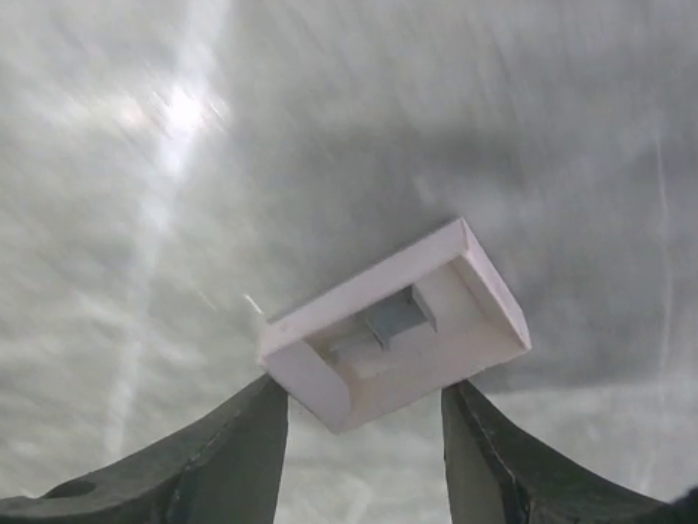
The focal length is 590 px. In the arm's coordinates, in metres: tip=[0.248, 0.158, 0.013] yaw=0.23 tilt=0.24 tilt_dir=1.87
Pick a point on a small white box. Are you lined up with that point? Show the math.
Small white box: pixel (426, 318)
Going straight down, the gripper lands at: (362, 386)
Gap right in the picture ≈ 0.015 m
Gap up in the picture ≈ 0.025 m
Picture right, in the arm's axes = (cos(yaw), sin(yaw)) = (cos(0.23), sin(0.23)) = (0.974, 0.228)
Picture up, in the arm's axes = (-sin(yaw), cos(yaw)) = (-0.228, 0.974)
Move = gap right · picture right + gap up · picture up = 0.015 · (0.974, 0.228) + 0.025 · (-0.228, 0.974) = (0.009, 0.028) m
Target = tip + move = (0.248, 0.158) + (0.009, 0.028) = (0.257, 0.186) m
Distance to move = √(0.009² + 0.028²) = 0.029 m
Lined up (within 0.02 m)? 0.029 ≥ 0.02, so no
